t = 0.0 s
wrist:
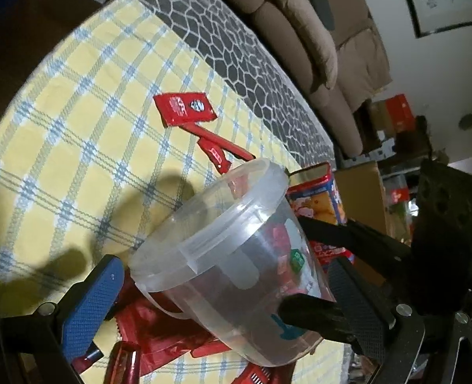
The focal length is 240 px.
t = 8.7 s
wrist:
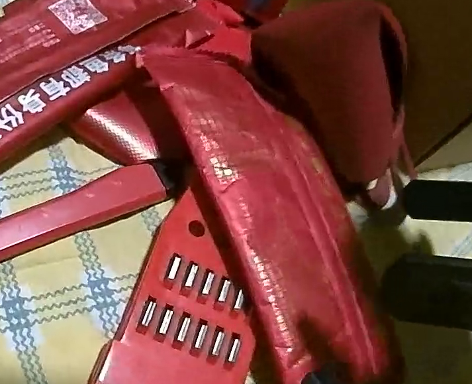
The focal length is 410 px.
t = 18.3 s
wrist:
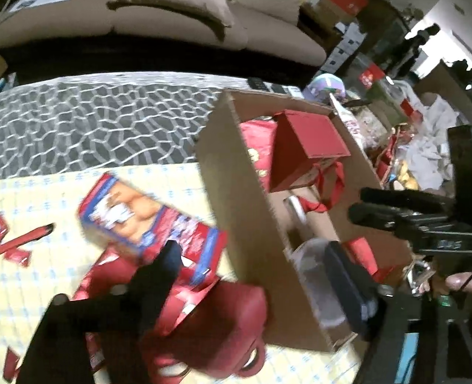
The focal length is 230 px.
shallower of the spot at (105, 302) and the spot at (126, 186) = The spot at (105, 302).
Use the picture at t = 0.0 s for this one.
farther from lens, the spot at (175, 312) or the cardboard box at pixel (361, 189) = The cardboard box at pixel (361, 189).
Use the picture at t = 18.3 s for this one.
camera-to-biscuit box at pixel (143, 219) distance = 21.5 cm.
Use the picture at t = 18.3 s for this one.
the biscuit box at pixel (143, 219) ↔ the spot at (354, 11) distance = 228.1 cm.
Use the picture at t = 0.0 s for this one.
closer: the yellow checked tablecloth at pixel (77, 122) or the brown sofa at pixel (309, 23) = The yellow checked tablecloth.
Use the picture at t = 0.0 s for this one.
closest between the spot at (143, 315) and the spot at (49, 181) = The spot at (49, 181).
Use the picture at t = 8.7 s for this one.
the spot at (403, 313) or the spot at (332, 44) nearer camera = The spot at (403, 313).
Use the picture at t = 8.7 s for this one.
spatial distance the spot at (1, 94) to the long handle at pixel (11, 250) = 5.6 cm.
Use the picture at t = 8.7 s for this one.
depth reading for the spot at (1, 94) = 12.2 cm.
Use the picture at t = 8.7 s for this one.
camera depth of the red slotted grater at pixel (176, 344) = 11.6 cm.
